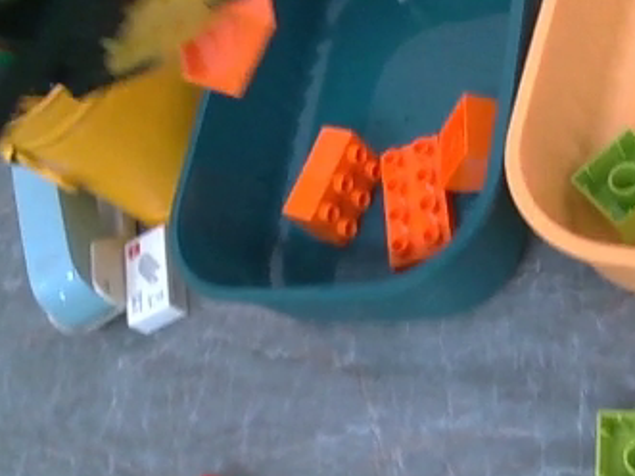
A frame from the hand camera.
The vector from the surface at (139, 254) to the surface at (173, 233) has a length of 99mm.
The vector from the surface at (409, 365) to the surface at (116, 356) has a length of 192mm.
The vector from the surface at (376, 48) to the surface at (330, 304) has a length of 186mm.
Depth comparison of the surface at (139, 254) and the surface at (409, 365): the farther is the surface at (139, 254).
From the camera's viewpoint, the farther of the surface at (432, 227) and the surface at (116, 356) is the surface at (116, 356).
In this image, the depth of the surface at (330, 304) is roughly 296mm.
